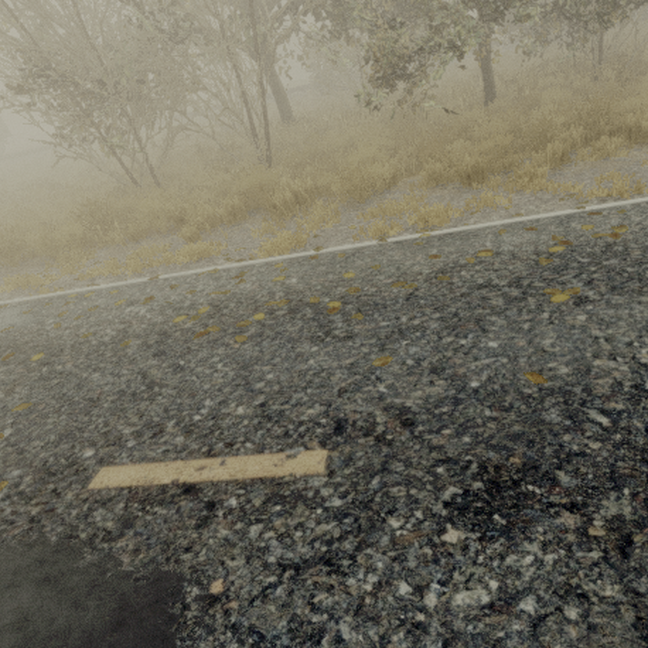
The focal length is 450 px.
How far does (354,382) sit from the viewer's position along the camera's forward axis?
308 cm

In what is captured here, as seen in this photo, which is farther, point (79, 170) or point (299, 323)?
point (79, 170)

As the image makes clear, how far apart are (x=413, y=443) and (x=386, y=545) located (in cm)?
63

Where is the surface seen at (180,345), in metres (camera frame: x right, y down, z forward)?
(-1.28, 0.22, 4.25)

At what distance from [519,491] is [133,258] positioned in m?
7.50

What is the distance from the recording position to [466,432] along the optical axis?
2413 mm

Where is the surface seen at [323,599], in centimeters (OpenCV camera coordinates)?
(0, 117, 184)

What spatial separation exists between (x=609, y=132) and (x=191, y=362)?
26.0ft

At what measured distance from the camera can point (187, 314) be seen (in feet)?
16.1

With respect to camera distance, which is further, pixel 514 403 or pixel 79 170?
pixel 79 170

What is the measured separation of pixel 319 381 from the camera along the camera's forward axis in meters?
3.21

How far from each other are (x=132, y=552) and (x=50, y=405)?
2.03 m

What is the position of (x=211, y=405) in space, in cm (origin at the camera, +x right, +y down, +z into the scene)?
(-79, 59, 329)

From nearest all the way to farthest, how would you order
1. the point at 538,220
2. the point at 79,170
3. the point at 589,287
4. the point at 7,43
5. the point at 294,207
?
1. the point at 589,287
2. the point at 538,220
3. the point at 294,207
4. the point at 7,43
5. the point at 79,170

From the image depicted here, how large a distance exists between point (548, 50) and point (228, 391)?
73.1 feet

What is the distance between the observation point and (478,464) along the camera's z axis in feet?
7.22

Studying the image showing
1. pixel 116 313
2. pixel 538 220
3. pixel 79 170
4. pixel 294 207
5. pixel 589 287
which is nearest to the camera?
pixel 589 287

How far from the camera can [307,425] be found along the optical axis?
9.26 feet

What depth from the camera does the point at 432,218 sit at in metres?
6.01

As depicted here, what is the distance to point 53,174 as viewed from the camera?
64.5 ft

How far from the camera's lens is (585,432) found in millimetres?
2191

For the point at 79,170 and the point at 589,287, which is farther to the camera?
the point at 79,170

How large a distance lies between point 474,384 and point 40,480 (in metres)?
2.85
